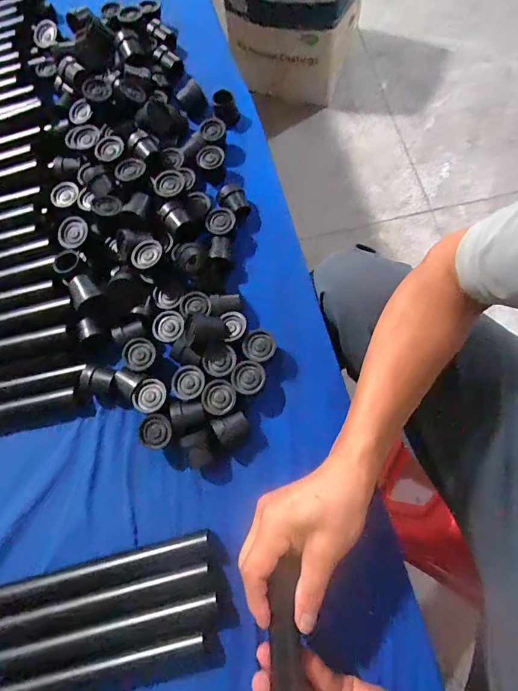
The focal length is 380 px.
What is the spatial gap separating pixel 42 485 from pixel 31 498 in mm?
16

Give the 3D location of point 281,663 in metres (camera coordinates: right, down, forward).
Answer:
(0.018, 0.250, 0.299)

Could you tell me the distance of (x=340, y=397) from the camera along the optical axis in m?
0.419

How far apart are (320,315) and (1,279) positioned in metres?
0.368

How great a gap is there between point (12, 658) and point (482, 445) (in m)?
0.519

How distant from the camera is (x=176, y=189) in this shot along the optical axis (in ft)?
1.385

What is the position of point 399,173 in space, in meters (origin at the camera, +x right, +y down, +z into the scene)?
(0.464, -0.570, 1.258)

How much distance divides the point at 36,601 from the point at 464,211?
1.408m

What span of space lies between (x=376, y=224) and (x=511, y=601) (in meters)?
1.064

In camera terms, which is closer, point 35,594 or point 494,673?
point 35,594

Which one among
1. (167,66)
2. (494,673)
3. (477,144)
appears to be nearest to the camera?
(494,673)

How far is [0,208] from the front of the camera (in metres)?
0.465

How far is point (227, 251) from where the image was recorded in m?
0.438

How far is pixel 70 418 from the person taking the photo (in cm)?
42.4

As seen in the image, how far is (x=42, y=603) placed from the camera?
1.176 feet

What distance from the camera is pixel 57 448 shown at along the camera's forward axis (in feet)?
1.378

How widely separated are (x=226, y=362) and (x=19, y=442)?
0.821 feet

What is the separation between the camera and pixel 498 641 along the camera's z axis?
42.1cm

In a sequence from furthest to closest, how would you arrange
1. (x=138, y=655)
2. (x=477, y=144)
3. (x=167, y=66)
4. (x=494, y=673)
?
(x=477, y=144) > (x=167, y=66) > (x=494, y=673) > (x=138, y=655)

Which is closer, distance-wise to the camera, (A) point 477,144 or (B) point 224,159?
(B) point 224,159

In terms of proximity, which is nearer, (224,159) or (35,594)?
(35,594)

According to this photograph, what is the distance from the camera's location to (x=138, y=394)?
395 millimetres

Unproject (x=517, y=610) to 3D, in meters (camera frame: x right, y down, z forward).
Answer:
(0.286, 0.292, 0.419)
